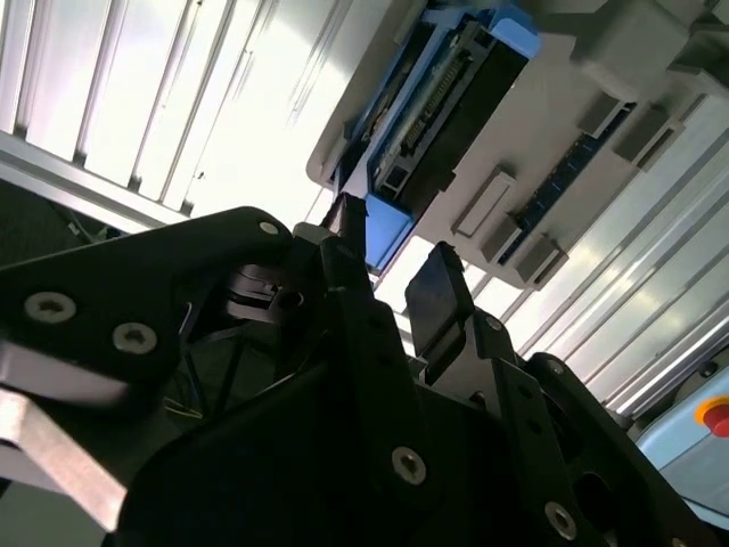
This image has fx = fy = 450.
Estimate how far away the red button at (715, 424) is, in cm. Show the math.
Physical size ≈ 2.5 cm
Opposite edges: (715, 407), (715, 435)
Apparent size = 435 − 407 = 28 px
Distance = focal length × physical size / apparent size = 450 × 2.5 / 28 = 40.2 cm
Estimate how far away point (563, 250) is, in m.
0.360
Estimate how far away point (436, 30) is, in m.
0.188
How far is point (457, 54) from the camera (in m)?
0.154
